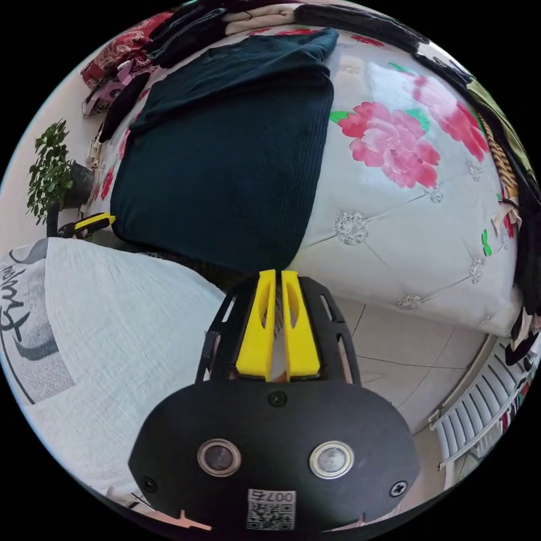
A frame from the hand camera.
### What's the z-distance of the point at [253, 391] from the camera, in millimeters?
About 45 mm

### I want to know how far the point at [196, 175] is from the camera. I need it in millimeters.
About 223 mm

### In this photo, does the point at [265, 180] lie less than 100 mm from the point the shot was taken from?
No

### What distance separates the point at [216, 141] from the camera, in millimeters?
About 195 mm

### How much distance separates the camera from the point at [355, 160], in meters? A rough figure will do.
About 0.14 m

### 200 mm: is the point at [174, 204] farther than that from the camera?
Yes

